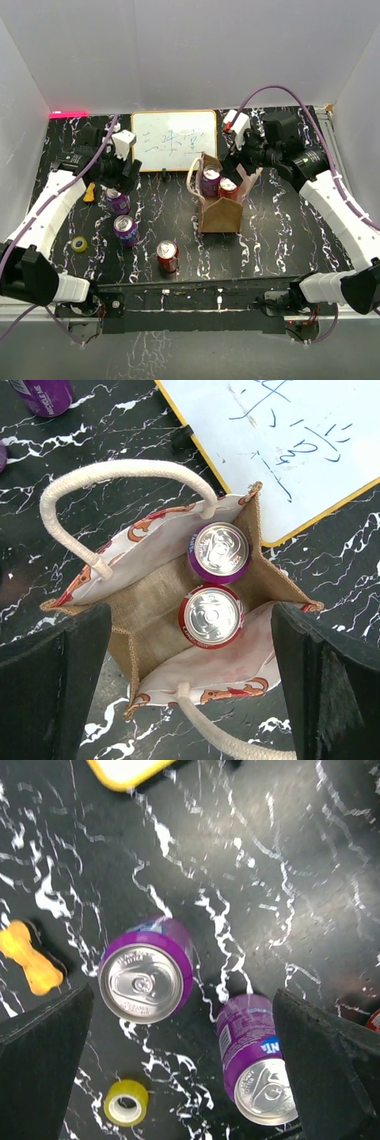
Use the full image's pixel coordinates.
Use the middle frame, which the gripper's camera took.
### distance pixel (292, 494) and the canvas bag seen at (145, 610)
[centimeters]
approximately 23.4 centimeters

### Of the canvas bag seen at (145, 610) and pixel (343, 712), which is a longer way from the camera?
the canvas bag seen at (145, 610)

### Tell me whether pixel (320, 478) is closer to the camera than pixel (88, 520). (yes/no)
yes

